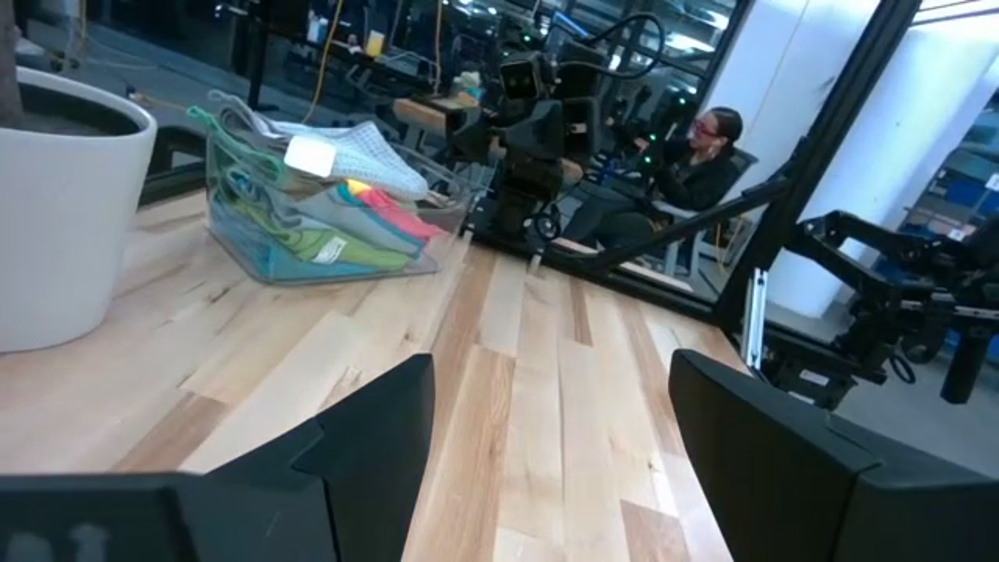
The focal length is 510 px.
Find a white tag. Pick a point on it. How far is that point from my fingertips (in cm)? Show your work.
Where the fingertips would meet: pixel (550, 375), depth ≈ 11.0 cm
White tag: pixel (309, 155), depth ≈ 41.0 cm
Ahead = object depth - fingertip depth = 41.0 - 11.0 = 30.0 cm
Right of the fingertips ≈ -16.8 cm
Down from the fingertips ≈ -12.6 cm
Total distance = √(ahead² + right² + down²) = √(30.0² + (-16.8)² + (-12.6)²) = 36.6 cm
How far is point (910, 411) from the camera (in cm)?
298.5
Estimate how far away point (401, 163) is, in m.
0.565
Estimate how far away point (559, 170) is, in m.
0.697
